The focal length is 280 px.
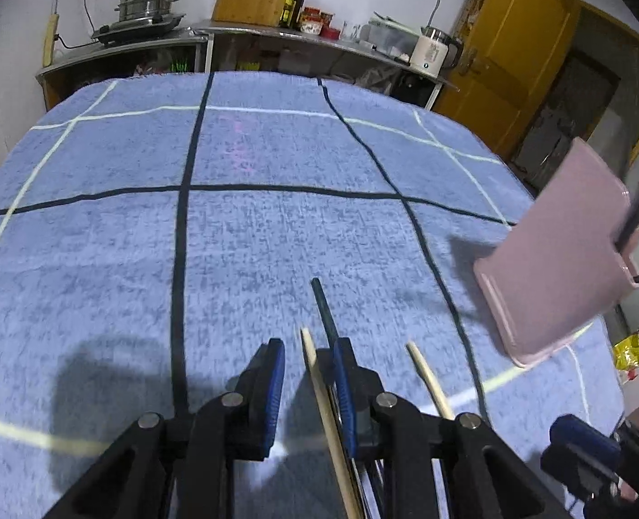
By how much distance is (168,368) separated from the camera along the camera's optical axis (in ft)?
0.338

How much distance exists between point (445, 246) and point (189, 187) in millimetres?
195

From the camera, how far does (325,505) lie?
84mm

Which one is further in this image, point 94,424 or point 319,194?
point 319,194

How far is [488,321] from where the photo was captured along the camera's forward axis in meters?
0.173

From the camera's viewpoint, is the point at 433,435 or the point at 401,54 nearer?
the point at 433,435

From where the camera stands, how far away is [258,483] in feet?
0.277

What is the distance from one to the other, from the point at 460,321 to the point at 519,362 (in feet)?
0.215

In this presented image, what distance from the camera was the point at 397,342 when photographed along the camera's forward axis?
144 millimetres

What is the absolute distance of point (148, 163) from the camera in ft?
0.581

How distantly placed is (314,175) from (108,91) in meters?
0.342

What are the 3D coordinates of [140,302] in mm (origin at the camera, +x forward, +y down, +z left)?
(116, 20, 88)

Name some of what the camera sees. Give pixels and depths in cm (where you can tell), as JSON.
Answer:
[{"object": "pale wooden chopstick", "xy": [325, 399], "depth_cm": 11.4}, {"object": "dark chopstick", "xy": [323, 304], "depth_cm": 14.5}, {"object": "checked blue cloth", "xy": [266, 218], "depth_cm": 17.2}, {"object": "pink utensil basket", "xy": [556, 254]}]

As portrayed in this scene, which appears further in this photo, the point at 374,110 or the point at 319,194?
the point at 374,110

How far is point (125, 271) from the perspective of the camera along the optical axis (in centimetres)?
12.3

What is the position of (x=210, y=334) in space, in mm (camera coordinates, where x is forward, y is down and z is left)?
(119, 35, 50)

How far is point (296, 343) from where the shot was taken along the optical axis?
0.423 ft

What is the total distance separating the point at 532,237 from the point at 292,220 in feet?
0.555
